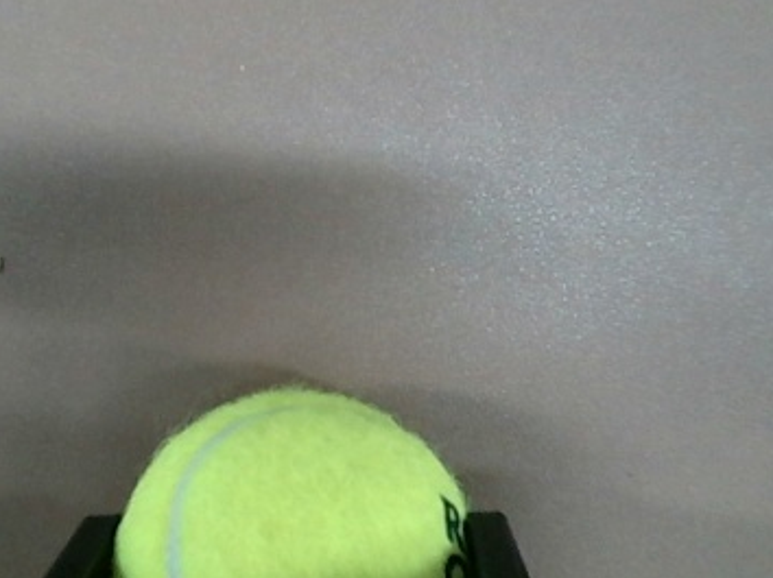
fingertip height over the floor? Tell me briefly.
The drop is 2.0 cm.

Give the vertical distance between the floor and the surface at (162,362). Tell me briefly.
Its height is 0.0 cm.

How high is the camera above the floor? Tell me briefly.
It's 18.2 cm up.

